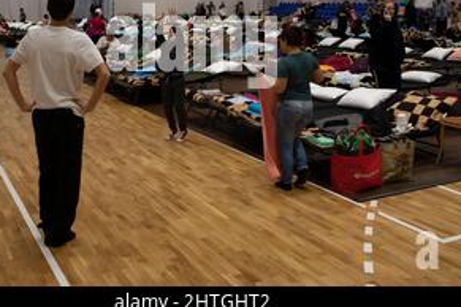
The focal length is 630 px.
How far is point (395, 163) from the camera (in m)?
5.211
